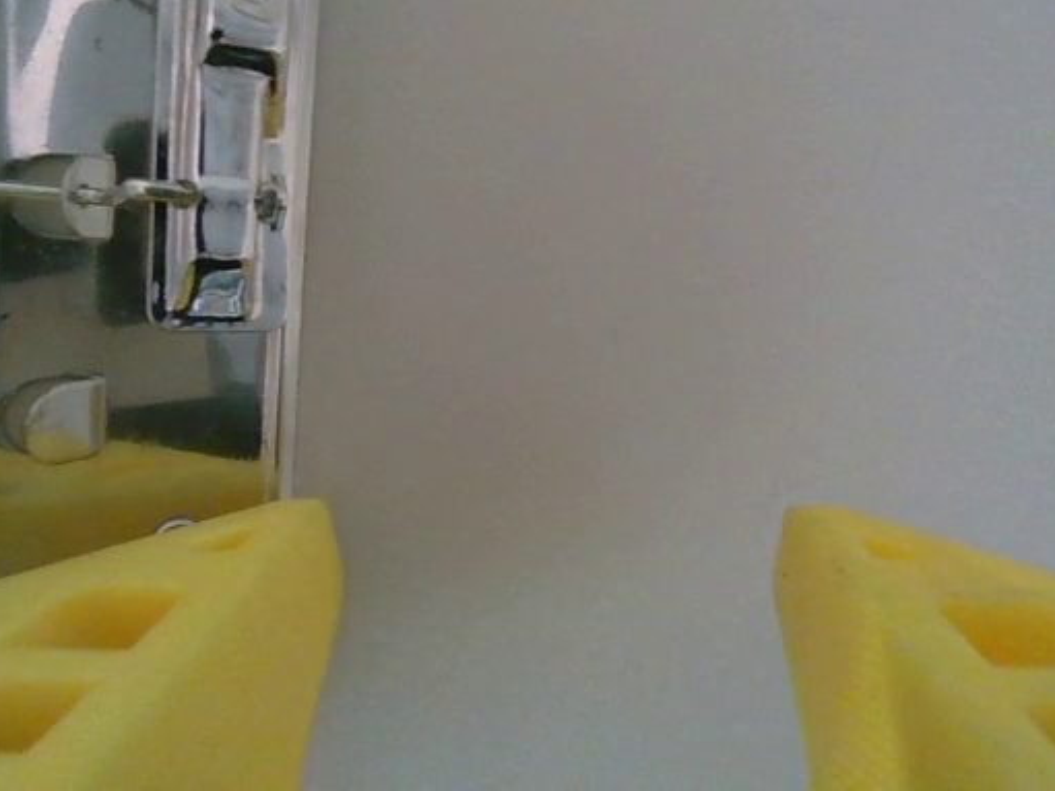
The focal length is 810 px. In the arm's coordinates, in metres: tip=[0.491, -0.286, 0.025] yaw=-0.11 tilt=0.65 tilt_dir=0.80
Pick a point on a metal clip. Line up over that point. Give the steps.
Metal clip: pixel (201, 110)
Going straight down, the gripper lands at: (531, 525)
Gap right in the picture: about -0.038 m
Gap up in the picture: about 0.049 m
Picture right, in the arm's axes = (cos(yaw), sin(yaw)) = (cos(-0.11), sin(-0.11)) = (0.994, -0.110)
Picture up, in the arm's axes = (-sin(yaw), cos(yaw)) = (0.110, 0.994)
Move = gap right * picture right + gap up * picture up = -0.038 * (0.994, -0.110) + 0.049 * (0.110, 0.994) = (-0.032, 0.053) m
Target = tip + move = (0.491, -0.286) + (-0.032, 0.053) = (0.459, -0.233) m
Distance to move = sqrt((-0.032)^2 + 0.053^2) = 0.062 m
Lined up to begin with (within 0.02 m)? 0.062 >= 0.02, so no
